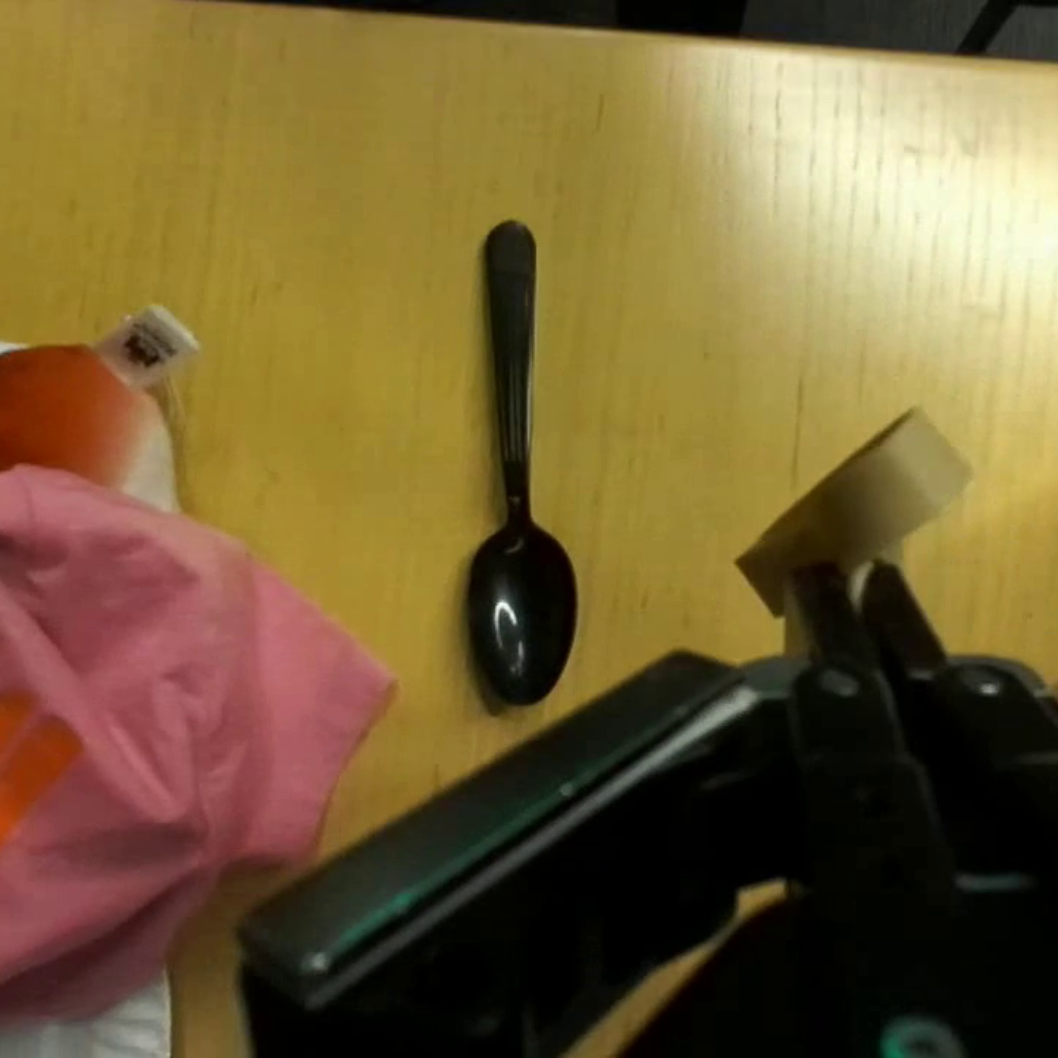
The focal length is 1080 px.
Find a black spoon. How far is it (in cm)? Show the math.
Pixel: (519, 588)
Opposite edges: (520, 224), (520, 706)
Size in the image = 706 - 224 = 482 px
Actual size ≈ 15.7 cm
Depth = focal length × actual size / size in the image = 1080 × 15.7 / 482 = 35.2 cm
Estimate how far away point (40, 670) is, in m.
0.281
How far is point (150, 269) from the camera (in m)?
0.357
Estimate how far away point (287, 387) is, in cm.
35.6
